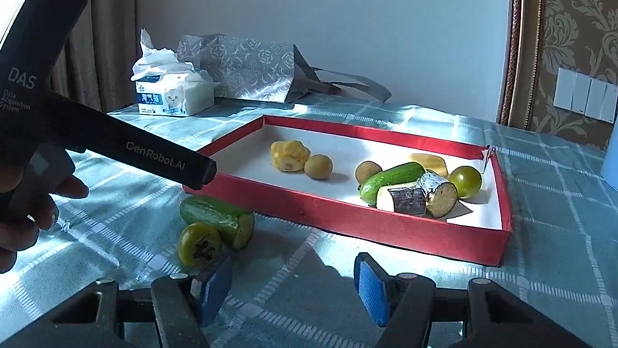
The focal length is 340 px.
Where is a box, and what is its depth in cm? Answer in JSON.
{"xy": [476, 233], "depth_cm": 22.3}
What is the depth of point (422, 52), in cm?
74.3
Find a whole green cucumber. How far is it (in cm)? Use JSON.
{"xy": [408, 172], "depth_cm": 31.1}
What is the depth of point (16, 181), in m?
0.124
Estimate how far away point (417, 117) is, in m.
0.586
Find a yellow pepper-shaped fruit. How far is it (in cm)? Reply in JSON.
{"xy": [290, 156], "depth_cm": 36.9}
